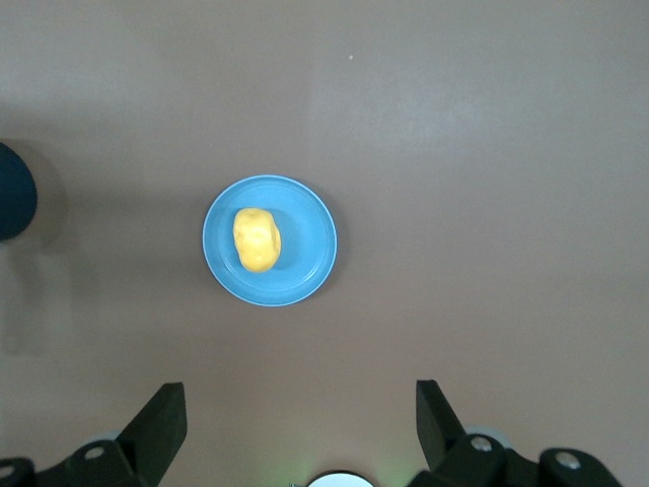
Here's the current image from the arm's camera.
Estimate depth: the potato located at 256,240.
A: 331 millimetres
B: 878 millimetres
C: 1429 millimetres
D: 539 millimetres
D
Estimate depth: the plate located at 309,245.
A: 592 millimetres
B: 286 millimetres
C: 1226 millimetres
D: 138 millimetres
A
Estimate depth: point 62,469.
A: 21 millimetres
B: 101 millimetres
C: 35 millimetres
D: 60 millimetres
B
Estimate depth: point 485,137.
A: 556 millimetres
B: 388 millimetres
A
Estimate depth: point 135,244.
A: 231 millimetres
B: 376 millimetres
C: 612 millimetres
C
